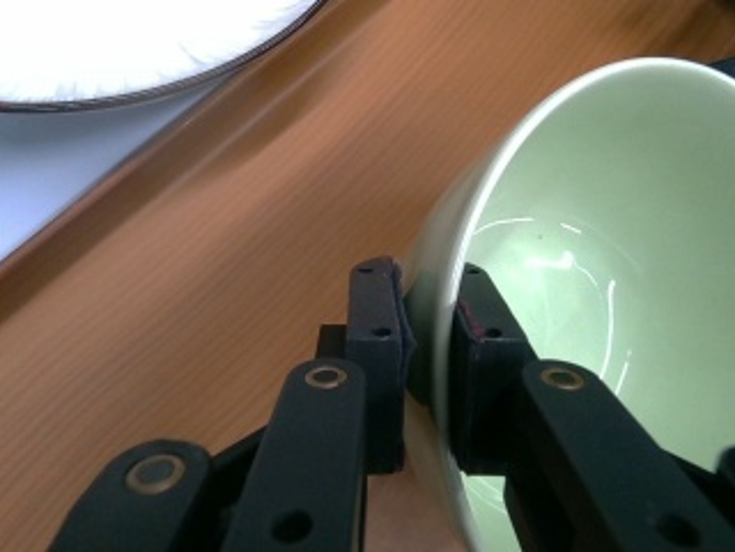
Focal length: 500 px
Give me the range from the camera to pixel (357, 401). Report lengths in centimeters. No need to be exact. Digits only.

7

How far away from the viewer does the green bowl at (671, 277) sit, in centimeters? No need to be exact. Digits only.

19

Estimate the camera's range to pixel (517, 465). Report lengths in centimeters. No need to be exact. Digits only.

8

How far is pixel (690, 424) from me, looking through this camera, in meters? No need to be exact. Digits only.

0.18

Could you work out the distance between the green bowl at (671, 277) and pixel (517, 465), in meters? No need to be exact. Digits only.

0.14

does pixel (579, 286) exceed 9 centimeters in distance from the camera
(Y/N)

Y.

